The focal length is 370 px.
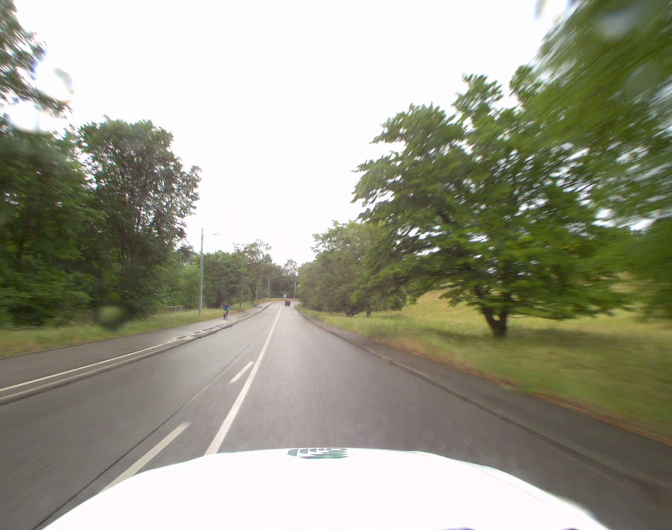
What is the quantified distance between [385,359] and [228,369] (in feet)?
14.9

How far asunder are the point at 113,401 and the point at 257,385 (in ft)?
8.40

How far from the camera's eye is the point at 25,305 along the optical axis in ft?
49.3

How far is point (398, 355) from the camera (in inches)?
445

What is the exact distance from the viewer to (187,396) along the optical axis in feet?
20.3

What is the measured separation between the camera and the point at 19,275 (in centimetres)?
1541

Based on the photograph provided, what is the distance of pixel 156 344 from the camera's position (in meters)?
14.3

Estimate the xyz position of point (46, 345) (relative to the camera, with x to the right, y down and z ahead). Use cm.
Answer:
(-937, 254, 1098)

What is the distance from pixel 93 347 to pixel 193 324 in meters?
15.1

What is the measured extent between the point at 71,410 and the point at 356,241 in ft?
129

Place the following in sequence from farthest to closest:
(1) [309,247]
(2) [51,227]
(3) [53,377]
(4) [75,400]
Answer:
(1) [309,247], (2) [51,227], (3) [53,377], (4) [75,400]

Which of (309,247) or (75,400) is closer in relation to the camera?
(75,400)

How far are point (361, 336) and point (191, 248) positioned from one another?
1651cm

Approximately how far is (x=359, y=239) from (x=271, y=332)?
933 inches

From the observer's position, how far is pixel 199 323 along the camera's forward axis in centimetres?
2907

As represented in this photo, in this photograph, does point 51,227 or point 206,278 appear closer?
point 51,227

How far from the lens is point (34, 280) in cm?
1610

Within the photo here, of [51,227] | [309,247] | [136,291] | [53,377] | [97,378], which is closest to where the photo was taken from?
[53,377]

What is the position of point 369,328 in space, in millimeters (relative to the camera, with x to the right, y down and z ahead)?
(1695, 3280, 18770)

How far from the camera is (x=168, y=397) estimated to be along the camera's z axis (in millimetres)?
6116

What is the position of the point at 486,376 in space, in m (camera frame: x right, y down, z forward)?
(3.26, 2.41, 7.94)

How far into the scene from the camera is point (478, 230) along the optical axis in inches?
535

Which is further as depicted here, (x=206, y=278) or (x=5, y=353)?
(x=206, y=278)
